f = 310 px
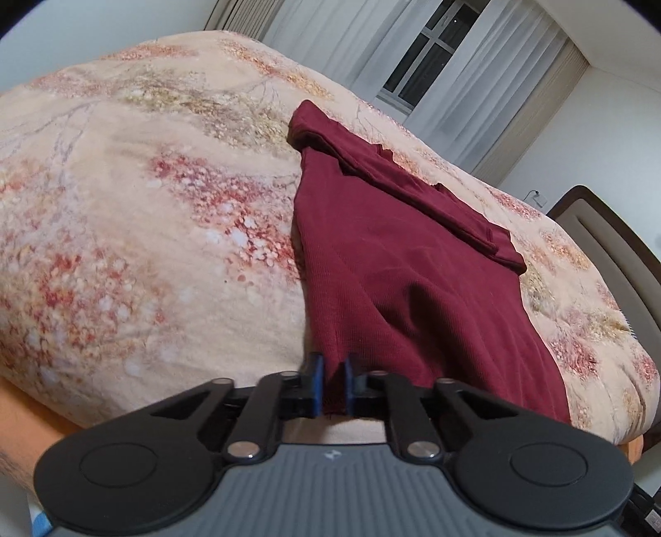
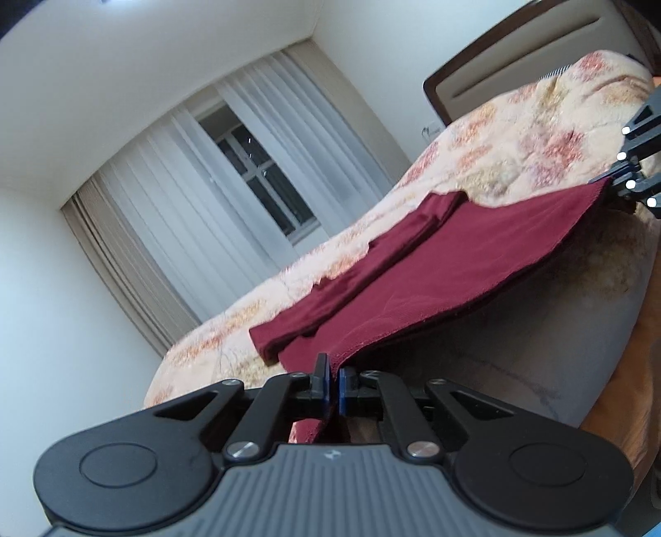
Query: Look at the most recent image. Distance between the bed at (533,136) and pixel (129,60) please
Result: Straight line: 265.7 cm.
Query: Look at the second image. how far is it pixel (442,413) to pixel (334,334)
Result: I'd say 32.0 cm.
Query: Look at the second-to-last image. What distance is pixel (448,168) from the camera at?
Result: That's 75.4 cm.
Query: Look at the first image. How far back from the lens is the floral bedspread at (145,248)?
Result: That's 13.7 cm.
